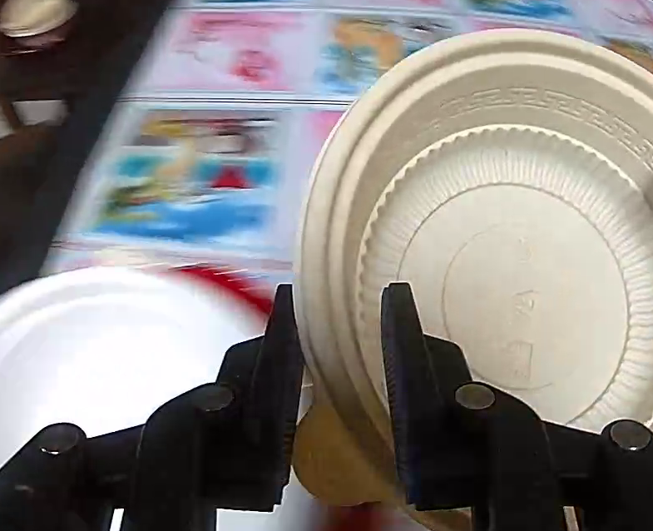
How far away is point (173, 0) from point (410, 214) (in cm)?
46.5

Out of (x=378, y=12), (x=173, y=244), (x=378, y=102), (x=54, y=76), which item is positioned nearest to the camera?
(x=378, y=102)

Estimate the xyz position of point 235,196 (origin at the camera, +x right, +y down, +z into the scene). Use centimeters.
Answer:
(-6.2, -4.6, 34.4)

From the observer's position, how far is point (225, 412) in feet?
0.263

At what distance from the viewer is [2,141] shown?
0.758 meters

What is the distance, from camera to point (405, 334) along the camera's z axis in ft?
0.330

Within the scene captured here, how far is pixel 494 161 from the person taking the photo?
0.517 feet

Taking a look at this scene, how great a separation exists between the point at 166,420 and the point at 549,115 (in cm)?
14.3

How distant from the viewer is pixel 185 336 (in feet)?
0.635

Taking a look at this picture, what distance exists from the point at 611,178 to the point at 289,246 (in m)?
0.209

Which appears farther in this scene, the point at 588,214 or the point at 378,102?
the point at 588,214

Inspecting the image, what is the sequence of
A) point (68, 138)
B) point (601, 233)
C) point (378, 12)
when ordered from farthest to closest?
point (378, 12) > point (68, 138) > point (601, 233)

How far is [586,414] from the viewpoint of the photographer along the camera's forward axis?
14.1 centimetres

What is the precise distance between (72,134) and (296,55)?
0.207 meters

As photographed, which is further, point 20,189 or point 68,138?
point 20,189

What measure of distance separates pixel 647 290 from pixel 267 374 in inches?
4.89

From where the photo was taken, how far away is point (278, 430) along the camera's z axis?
0.261 feet

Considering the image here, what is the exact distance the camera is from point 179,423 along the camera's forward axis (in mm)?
76

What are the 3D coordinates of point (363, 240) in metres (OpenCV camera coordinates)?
(0.011, -0.007, 0.145)

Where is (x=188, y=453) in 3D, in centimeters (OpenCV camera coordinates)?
(-2.0, 2.8, 7.0)

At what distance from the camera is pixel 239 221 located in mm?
332

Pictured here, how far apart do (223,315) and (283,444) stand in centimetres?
11.0
